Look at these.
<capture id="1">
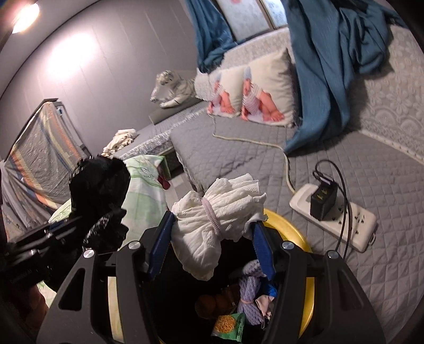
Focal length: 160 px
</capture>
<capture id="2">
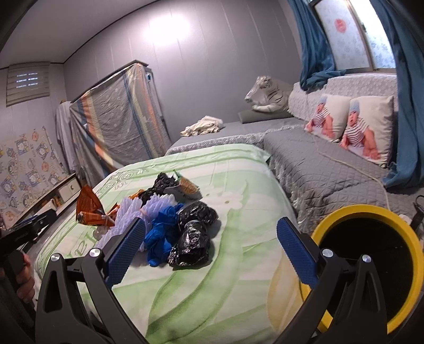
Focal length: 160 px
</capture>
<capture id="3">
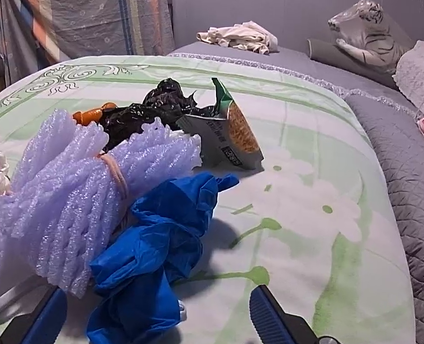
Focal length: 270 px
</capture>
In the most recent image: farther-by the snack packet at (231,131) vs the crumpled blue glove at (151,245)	10.2 cm
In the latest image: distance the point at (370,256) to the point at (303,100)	30.8 cm
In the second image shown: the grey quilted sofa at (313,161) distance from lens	66.1 cm
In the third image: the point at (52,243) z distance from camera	10.7 cm
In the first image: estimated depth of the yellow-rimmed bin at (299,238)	17.4 cm
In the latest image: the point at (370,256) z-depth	17.3 cm
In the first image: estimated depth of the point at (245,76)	82.5 cm
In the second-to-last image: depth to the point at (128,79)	163.7 cm
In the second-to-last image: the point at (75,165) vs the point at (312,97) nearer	the point at (312,97)
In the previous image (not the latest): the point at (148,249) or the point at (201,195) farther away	the point at (201,195)
